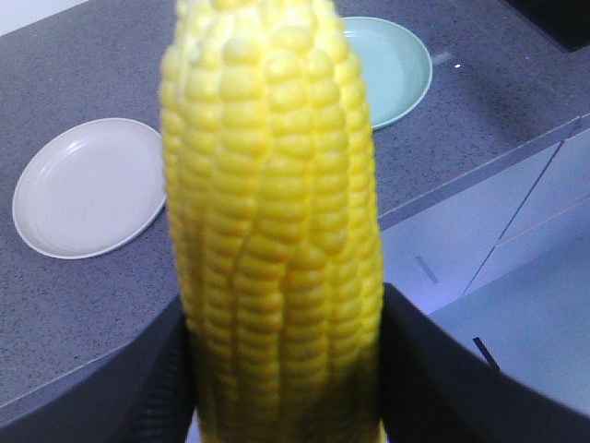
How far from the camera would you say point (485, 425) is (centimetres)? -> Around 6.4 cm
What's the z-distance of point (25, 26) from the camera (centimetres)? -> Around 74.3 cm
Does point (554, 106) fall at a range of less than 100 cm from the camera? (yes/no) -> Yes
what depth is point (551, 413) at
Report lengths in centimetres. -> Around 6.7 cm
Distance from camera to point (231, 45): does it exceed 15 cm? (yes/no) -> No
